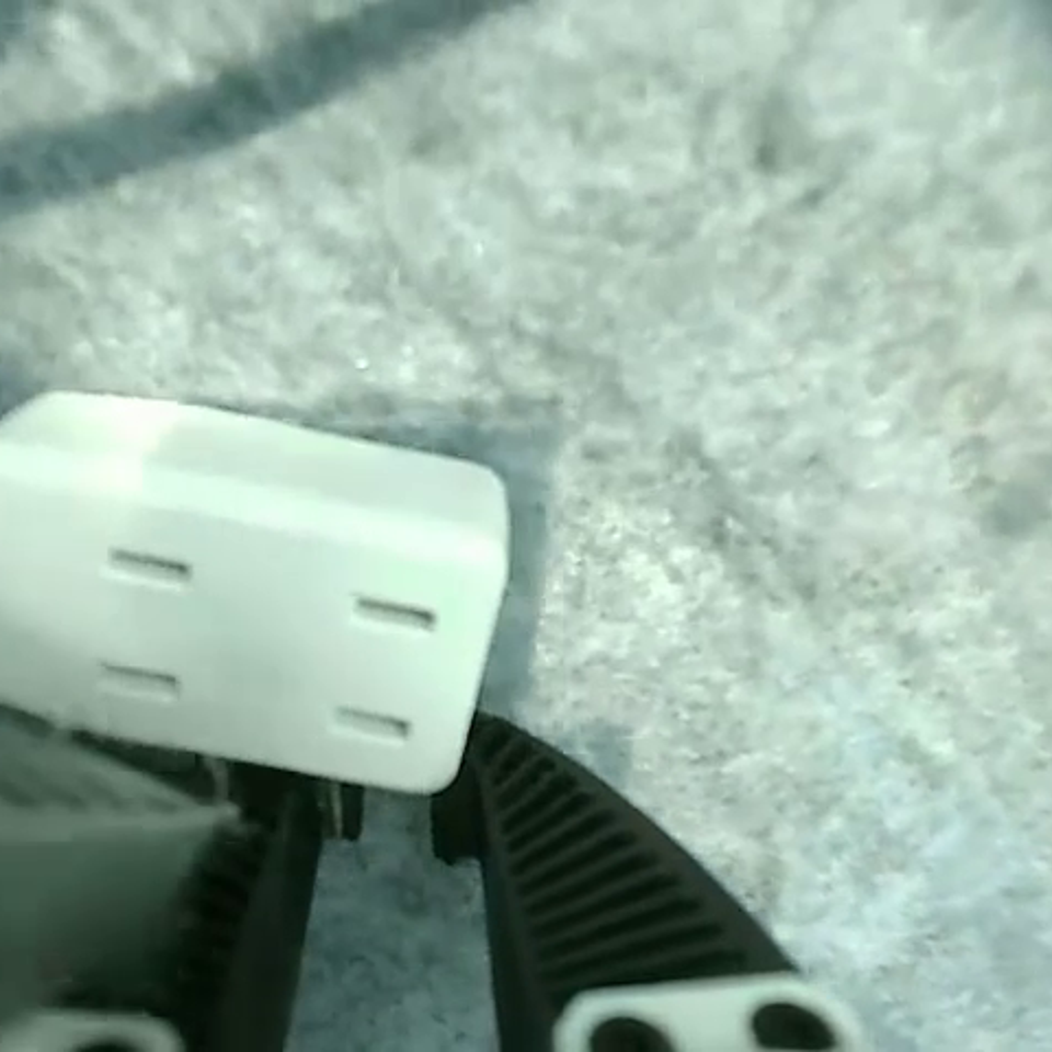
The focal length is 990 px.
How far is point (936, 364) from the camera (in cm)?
9.8
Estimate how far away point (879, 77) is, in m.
0.087
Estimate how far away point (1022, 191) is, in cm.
9.1
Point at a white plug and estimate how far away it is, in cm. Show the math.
Position in the image: (215, 581)
Edge pixels: (162, 744), (231, 414)
Apparent size = √((231 − 162)² + (744 − 414)²) = 337 px
True size ≈ 3.1 cm
Depth = focal length × true size ÷ apparent size = 990 × 3.1 ÷ 337 = 9.1 cm
